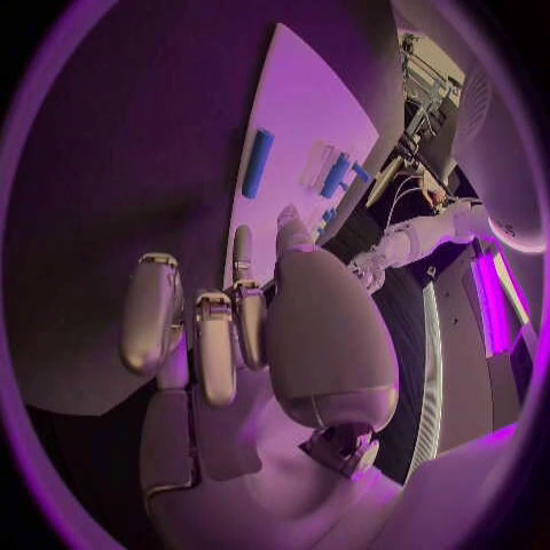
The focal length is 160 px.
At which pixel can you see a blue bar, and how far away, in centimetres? [258, 164], 11.3 centimeters
